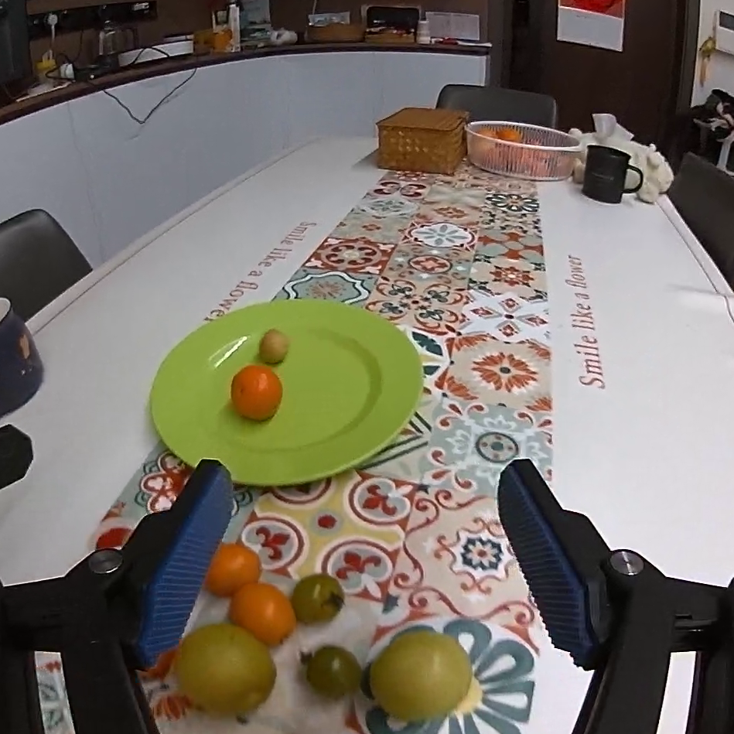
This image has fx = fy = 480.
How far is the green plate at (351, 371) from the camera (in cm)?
37.7
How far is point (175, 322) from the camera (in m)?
0.480
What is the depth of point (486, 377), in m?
0.401
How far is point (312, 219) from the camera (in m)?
0.702
